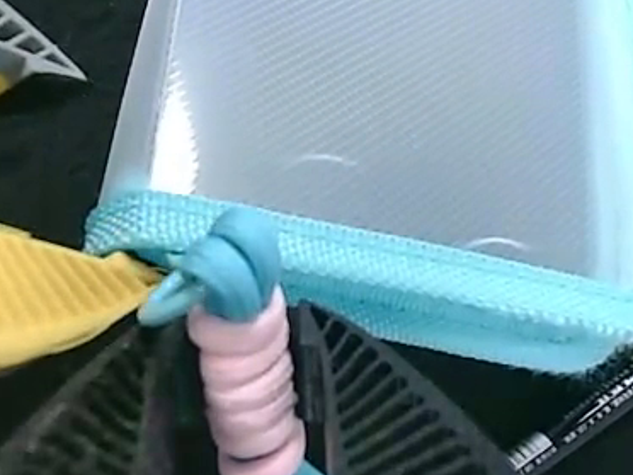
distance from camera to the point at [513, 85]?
23.5 cm

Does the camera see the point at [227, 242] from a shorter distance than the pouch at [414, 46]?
yes

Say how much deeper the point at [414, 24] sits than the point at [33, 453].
15.0 cm

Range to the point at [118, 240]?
15.4 cm

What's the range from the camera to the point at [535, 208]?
22.4 cm

